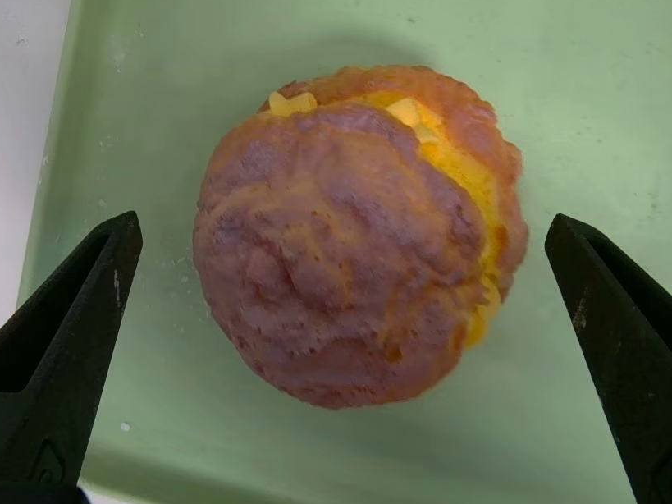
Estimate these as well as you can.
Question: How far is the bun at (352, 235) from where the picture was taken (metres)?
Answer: Its depth is about 0.093 metres.

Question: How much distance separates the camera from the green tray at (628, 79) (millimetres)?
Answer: The green tray at (628, 79) sits about 143 millimetres away.

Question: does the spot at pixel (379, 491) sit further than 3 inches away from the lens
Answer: Yep

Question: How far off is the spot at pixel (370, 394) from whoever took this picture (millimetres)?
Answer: 105 millimetres.

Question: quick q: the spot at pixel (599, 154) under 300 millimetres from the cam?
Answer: Yep

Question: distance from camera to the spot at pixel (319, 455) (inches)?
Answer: That's 6.4 inches.

